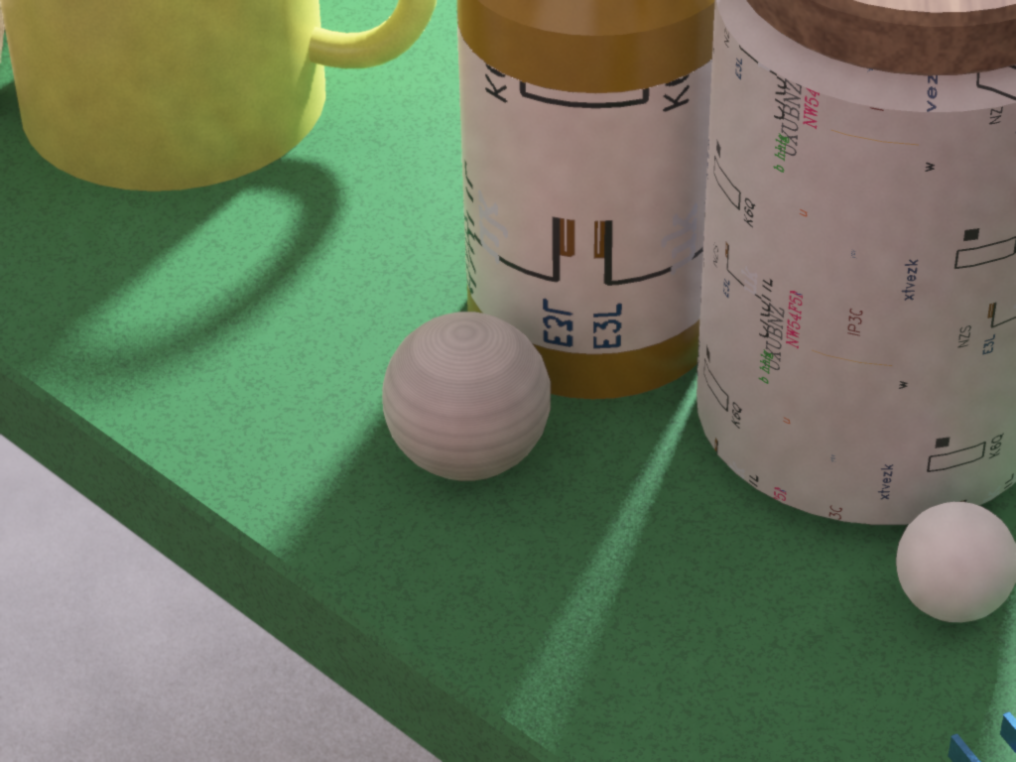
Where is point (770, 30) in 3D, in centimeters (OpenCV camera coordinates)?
(5.4, -7.2, 50.3)

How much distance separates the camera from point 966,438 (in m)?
0.552

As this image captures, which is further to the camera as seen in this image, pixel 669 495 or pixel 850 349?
pixel 669 495

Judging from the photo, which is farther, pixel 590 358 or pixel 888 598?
pixel 590 358

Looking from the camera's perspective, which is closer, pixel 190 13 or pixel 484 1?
pixel 484 1

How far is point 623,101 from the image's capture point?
549 mm

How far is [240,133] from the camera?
0.670 m

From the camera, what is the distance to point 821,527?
57.4 cm

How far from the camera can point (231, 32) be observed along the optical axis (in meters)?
0.649

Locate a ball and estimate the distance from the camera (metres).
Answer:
[956, 562], 0.533 metres

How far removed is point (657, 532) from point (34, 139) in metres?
0.227

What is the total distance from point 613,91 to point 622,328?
0.070m

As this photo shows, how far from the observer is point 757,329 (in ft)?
1.790

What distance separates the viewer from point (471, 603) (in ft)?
1.829

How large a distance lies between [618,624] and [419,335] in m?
0.082

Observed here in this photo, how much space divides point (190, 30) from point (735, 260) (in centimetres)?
17.9

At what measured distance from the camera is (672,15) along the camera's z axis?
0.540 meters

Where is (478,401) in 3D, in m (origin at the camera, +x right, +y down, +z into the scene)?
(-0.007, 0.005, 0.561)
